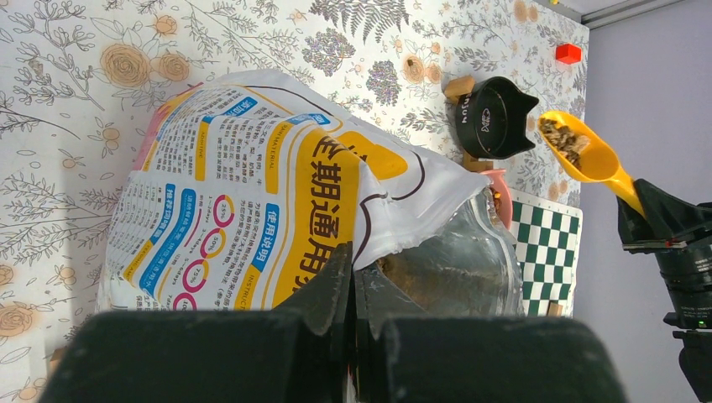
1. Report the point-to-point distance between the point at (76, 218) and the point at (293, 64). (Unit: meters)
About 0.271 m.
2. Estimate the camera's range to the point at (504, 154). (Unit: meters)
About 0.579 m.
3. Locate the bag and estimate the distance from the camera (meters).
(252, 193), 0.189 m
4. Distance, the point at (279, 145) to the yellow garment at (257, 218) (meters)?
Yellow garment not visible.
